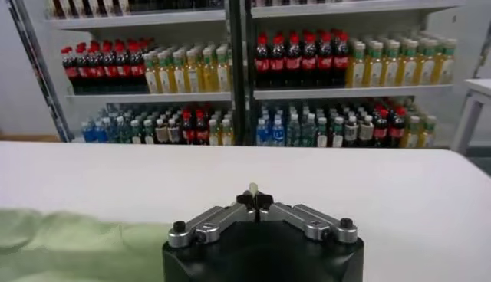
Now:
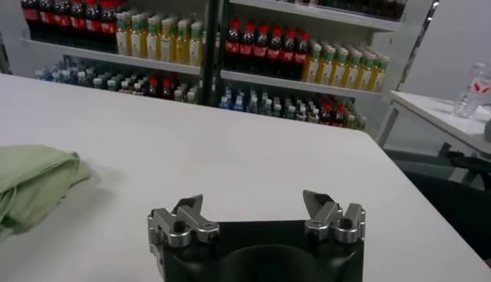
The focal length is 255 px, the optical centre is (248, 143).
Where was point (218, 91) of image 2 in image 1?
[254, 112]
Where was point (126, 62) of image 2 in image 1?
[159, 100]
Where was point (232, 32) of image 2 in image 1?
[259, 49]
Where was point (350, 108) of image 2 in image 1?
[412, 107]
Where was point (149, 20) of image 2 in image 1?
[174, 54]
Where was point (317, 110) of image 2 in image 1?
[370, 117]
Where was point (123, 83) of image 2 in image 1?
[158, 121]
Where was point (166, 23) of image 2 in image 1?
[191, 53]
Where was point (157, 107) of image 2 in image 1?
[177, 157]
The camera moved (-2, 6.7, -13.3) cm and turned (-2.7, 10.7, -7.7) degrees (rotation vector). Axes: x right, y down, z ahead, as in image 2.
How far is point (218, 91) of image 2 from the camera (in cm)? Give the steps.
In image 1: (254, 112)
Lens distortion: small
Corrected for the turn = (254, 112) rotated by (2.7, -10.7, 7.7) degrees = (211, 97)
Disparity in x = 211 - 218 = -7 px, too small to triangulate
Depth ≈ 138.0 cm
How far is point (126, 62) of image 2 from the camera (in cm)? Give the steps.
In image 1: (159, 100)
Lens distortion: small
Corrected for the turn = (159, 100) rotated by (2.7, -10.7, 7.7) degrees = (108, 67)
Disparity in x = 108 - 126 = -18 px
Pixels from centre = 108 - 248 = -140 px
Depth = (focal length · move right - pixels from centre · move ahead) / disparity = (255 · (-2) - (-140) · (-13.3)) / (-18) = (-510 - 1862) / (-18) = -2372 / (-18) = 131.8 cm
